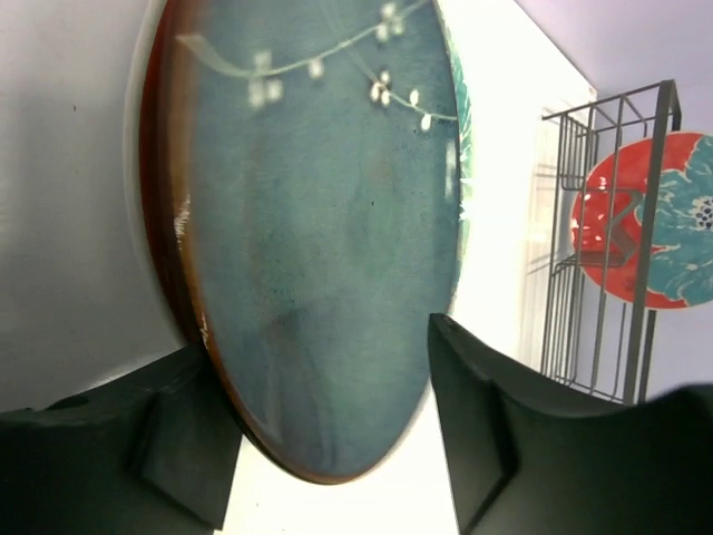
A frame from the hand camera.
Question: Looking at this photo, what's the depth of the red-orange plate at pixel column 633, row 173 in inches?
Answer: The image puts the red-orange plate at pixel column 633, row 173 at a depth of 20 in.

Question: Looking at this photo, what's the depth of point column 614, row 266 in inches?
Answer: The image puts point column 614, row 266 at a depth of 21 in.

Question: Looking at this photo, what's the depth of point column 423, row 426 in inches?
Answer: The image puts point column 423, row 426 at a depth of 12 in.

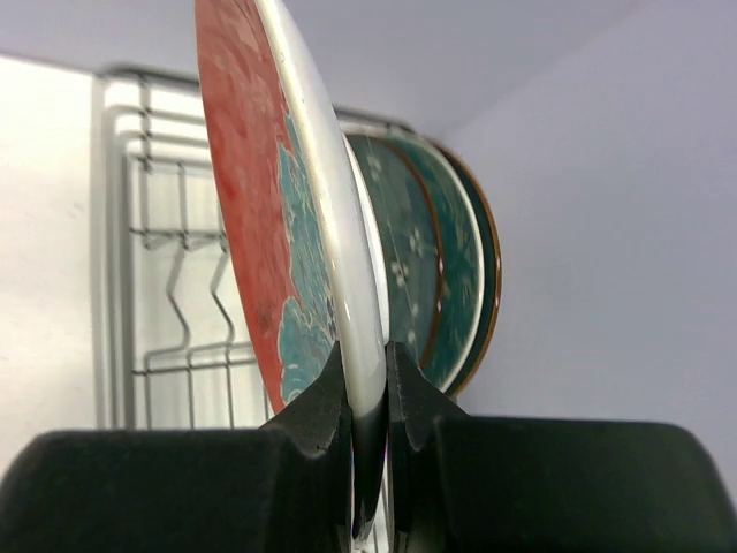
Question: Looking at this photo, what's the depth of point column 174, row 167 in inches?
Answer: The image puts point column 174, row 167 at a depth of 16 in.

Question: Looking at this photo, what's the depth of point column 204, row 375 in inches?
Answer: The image puts point column 204, row 375 at a depth of 15 in.

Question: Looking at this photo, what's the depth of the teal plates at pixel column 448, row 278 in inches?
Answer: The image puts the teal plates at pixel column 448, row 278 at a depth of 11 in.

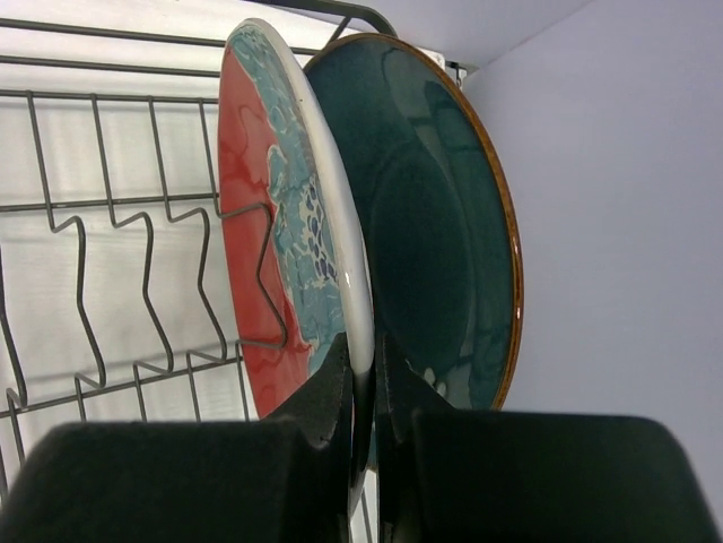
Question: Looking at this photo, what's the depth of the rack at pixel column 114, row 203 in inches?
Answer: The image puts the rack at pixel column 114, row 203 at a depth of 11 in.

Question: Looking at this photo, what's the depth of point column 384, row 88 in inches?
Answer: The image puts point column 384, row 88 at a depth of 6 in.

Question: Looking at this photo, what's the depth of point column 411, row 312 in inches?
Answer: The image puts point column 411, row 312 at a depth of 7 in.

